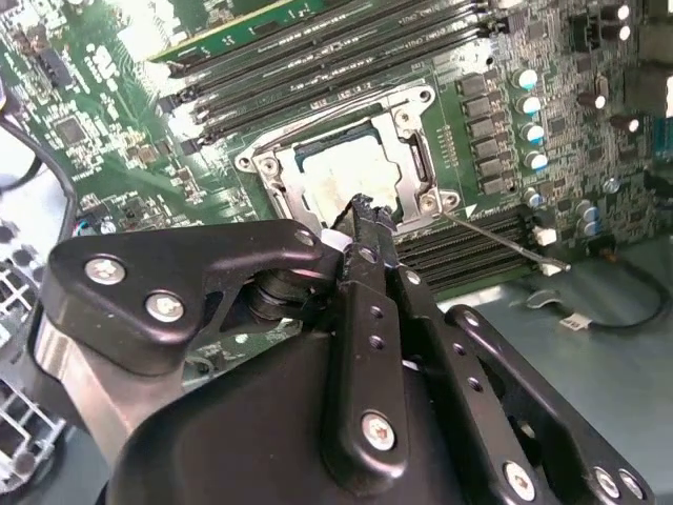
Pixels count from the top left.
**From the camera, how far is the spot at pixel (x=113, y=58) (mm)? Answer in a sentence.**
The spot at pixel (x=113, y=58) sits about 188 mm away.

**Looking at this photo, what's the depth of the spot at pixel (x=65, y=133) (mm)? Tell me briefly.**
Around 204 mm.

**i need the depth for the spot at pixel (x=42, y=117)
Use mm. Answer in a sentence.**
The spot at pixel (x=42, y=117) sits about 201 mm away.

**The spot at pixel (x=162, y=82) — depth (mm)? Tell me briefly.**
About 193 mm from the camera.

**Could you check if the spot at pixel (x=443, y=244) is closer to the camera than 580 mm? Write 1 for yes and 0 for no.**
1

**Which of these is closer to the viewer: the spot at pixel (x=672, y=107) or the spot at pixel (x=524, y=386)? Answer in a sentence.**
Pretty sure it's the spot at pixel (x=524, y=386).

